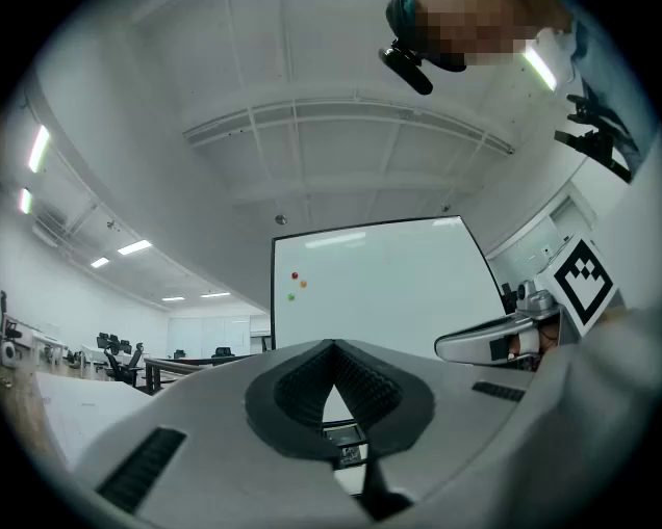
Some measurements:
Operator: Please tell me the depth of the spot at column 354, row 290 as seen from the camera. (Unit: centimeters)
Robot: I'd say 67.4 centimeters.
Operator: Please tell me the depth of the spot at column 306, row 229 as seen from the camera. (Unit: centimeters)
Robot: I'd say 347.3 centimeters.
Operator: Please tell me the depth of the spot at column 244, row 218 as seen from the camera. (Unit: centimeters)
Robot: I'd say 281.8 centimeters.
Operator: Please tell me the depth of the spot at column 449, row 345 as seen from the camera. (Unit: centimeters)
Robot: I'd say 12.0 centimeters.
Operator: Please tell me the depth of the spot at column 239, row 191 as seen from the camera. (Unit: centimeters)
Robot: I'd say 235.9 centimeters.
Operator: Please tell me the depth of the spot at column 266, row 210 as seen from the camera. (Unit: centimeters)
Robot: I'd say 282.6 centimeters.
